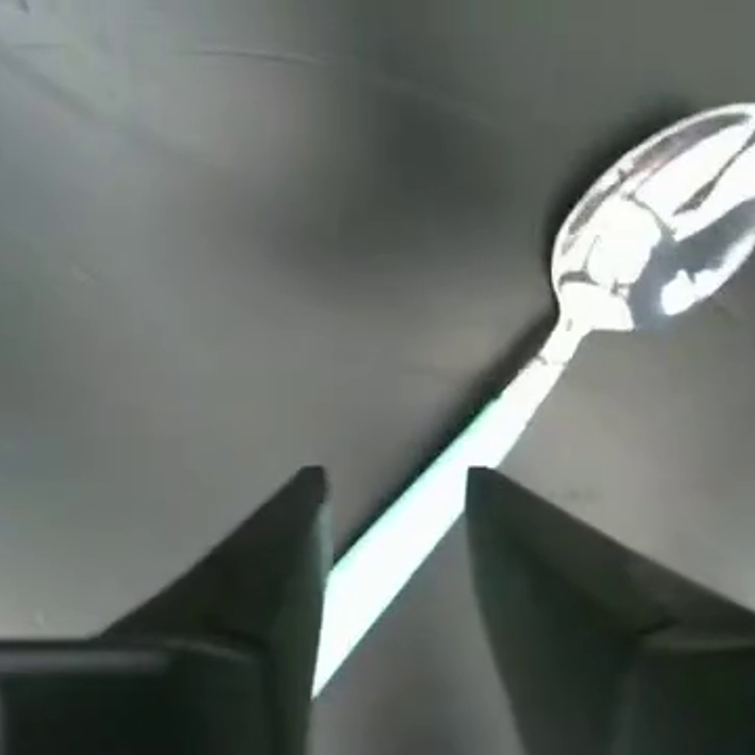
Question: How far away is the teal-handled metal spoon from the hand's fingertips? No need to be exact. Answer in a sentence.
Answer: The teal-handled metal spoon is 111 millimetres away.

